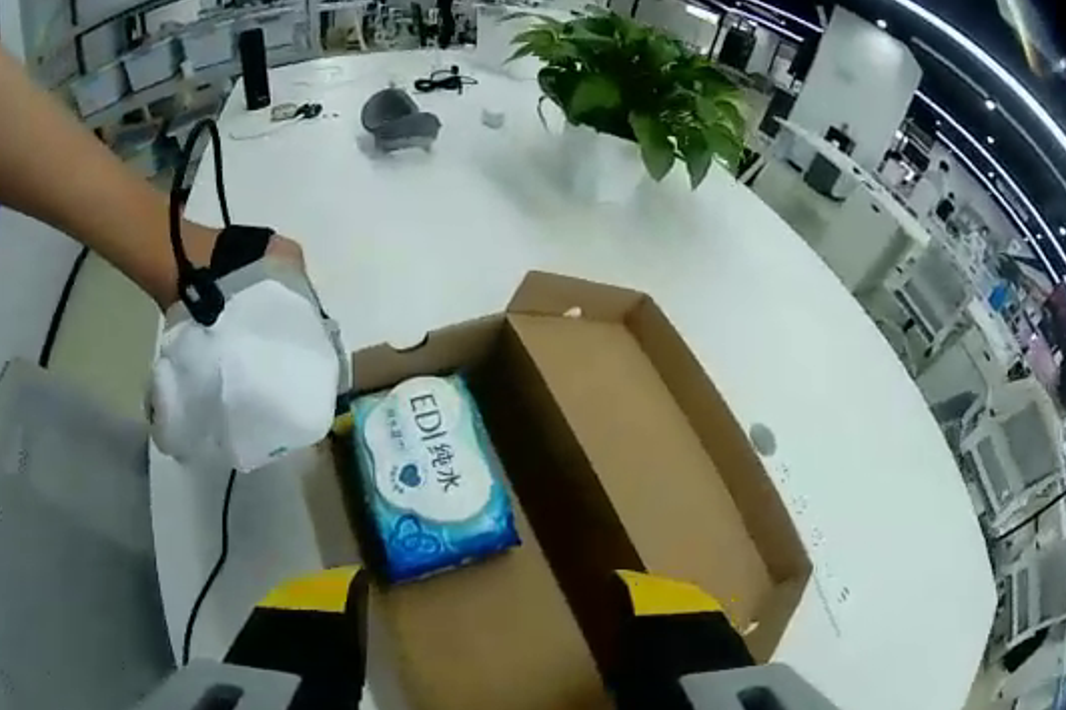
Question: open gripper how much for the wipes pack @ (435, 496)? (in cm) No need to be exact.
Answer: around 9 cm

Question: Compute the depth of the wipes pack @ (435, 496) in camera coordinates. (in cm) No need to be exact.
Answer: around 26 cm

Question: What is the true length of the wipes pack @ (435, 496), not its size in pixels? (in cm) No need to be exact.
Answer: around 14 cm

